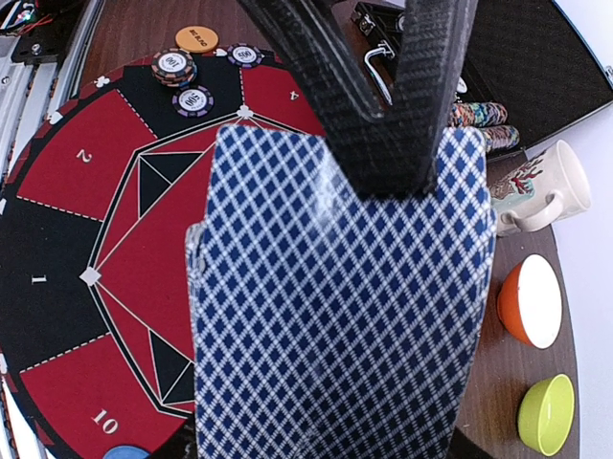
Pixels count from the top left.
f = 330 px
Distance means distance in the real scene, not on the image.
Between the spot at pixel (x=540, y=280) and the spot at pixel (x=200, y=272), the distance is 44.8 centimeters.
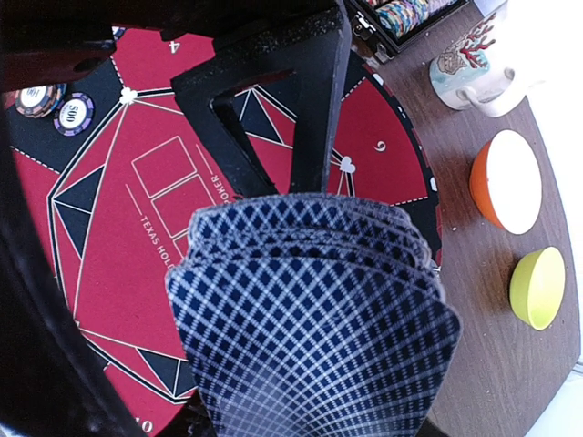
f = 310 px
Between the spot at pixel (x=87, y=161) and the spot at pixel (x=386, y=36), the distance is 30.3 centimeters.
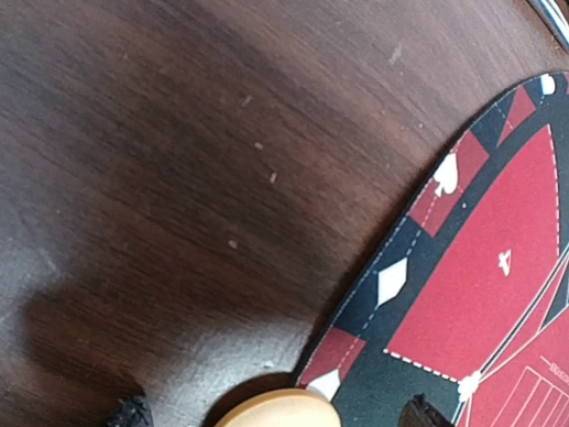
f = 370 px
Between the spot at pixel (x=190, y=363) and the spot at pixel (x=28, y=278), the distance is 5.0 centimeters.
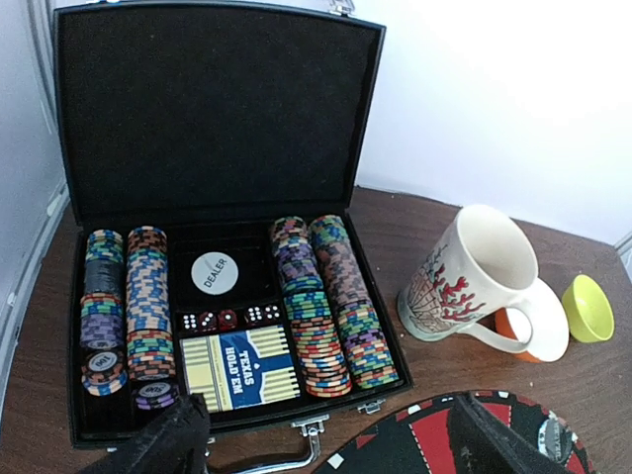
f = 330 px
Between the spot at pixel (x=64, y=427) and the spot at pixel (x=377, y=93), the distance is 46.3 centimeters.
